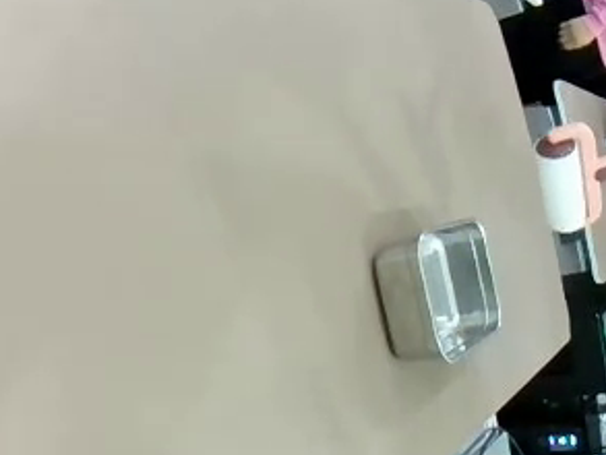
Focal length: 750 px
Point (487, 269) appears at a camera distance of 82 cm.
Point (586, 120) appears at a camera distance of 233 cm.
Point (474, 32) appears at a camera distance of 114 cm.
Point (303, 176) appears at a camera distance of 64 cm.
Point (69, 224) appears at a camera distance of 43 cm.
Point (571, 185) appears at a camera distance of 74 cm.
Point (400, 271) lies at roughly 68 cm from the camera.
